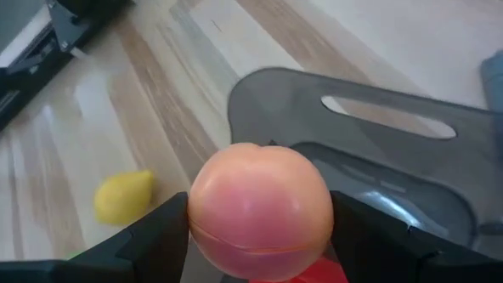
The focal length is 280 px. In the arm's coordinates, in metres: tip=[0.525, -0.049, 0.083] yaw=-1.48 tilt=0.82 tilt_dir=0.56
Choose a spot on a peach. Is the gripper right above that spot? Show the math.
Peach: pixel (261, 223)
Where the gripper would land: (258, 200)
Offset right in the image: about 0.008 m
Offset up in the image: about -0.012 m
Image right, in the arm's axes = (cos(yaw), sin(yaw)) = (cos(-1.48), sin(-1.48)) = (0.091, -0.996)
Image up, in the arm's axes = (-sin(yaw), cos(yaw)) = (0.996, 0.091)
Move = offset right * image right + offset up * image up = 0.008 * (0.091, -0.996) + (-0.012) * (0.996, 0.091) = (-0.011, -0.009) m
Target = tip + move = (0.525, -0.049) + (-0.011, -0.009) = (0.514, -0.058) m
Length of the move = sqrt((-0.011)^2 + (-0.009)^2) = 0.014 m
Lined up (within 0.02 m)? 0.014 < 0.02, so yes
